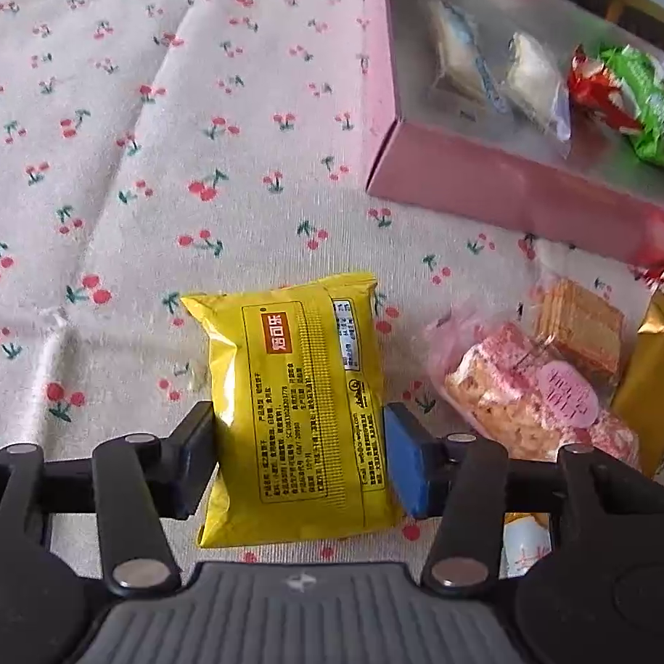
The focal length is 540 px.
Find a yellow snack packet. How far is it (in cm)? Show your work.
Location: (297, 406)
Edge pixels: (274, 289), (300, 541)
Size in the image = √((300 − 274)² + (541 − 289)²) = 253 px
Physical size ≈ 7.1 cm
Distance from the camera = focal length × physical size / size in the image = 540 × 7.1 / 253 = 15.2 cm
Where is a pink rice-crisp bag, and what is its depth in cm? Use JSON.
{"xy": [530, 398], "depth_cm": 16.0}
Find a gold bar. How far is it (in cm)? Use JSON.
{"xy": [659, 376], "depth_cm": 19.3}
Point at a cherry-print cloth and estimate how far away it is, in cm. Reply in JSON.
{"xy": [14, 159], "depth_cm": 21.1}
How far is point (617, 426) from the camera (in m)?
0.162
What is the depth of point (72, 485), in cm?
8.8
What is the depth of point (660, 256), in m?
0.242
